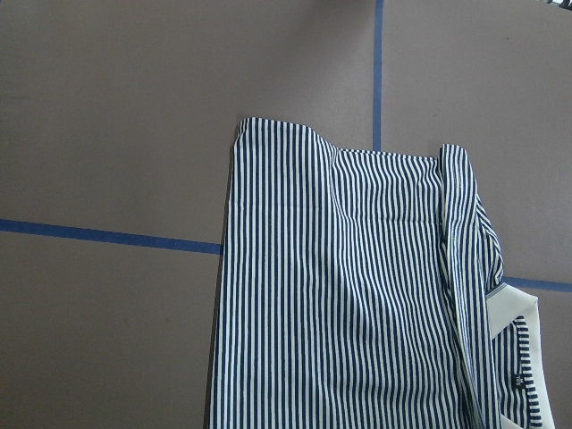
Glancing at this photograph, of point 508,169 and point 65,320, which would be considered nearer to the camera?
point 65,320

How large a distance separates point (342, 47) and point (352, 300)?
0.29 meters

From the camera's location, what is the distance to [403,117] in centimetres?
47.8

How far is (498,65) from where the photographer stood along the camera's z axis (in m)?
0.53

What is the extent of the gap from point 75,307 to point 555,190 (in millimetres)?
540

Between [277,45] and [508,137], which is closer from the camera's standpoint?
[277,45]

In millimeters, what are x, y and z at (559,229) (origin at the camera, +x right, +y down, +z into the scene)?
(324, 15, 493)

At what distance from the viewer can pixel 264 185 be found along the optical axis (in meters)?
0.41

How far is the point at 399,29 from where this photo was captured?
0.51 m

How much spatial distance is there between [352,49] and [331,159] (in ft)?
0.48

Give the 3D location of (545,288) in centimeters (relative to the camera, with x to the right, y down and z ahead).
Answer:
(29.3, 8.1, 46.9)

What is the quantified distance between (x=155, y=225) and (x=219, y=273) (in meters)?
0.07

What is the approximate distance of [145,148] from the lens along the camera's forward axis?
397mm

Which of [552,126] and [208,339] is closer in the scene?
[208,339]

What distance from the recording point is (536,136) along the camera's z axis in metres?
0.52

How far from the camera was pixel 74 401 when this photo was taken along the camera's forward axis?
0.33 meters

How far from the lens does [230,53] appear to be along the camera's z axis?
44.4 centimetres

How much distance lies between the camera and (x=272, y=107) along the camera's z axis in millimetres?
441

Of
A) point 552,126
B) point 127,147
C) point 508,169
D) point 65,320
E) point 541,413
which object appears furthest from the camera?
point 552,126

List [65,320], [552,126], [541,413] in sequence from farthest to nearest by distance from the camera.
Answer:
[552,126], [541,413], [65,320]

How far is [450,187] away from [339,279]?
6.57 inches

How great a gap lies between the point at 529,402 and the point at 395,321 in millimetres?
163

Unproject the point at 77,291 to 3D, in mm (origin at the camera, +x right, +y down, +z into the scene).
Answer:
(-178, 64, 353)
